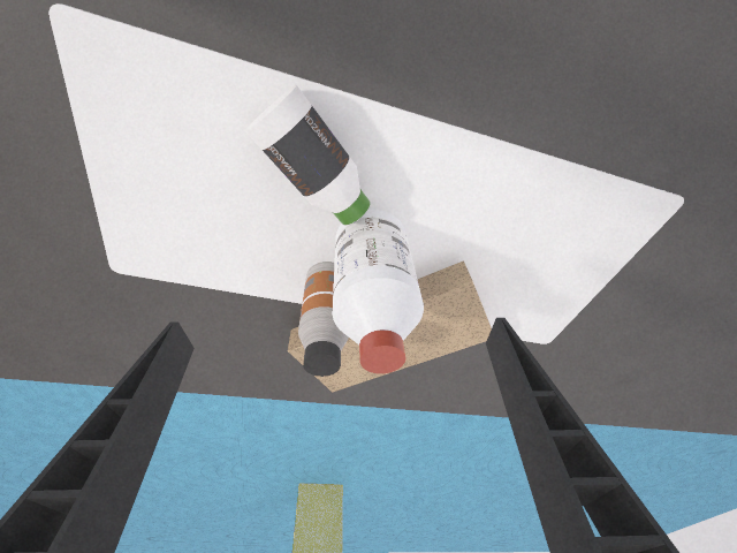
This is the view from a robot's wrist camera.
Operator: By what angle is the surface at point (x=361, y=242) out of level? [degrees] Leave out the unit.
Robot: 90
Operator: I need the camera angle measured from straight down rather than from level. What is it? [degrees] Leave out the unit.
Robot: 40
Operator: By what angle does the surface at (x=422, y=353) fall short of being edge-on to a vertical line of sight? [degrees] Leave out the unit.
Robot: 90
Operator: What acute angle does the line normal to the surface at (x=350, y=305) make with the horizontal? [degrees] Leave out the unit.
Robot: 37
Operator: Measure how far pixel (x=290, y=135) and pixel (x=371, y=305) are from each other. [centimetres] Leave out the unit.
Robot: 12
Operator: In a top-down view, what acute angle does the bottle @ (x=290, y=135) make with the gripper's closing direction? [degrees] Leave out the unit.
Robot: 55
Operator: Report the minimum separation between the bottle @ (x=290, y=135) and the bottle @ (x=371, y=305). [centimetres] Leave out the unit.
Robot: 1
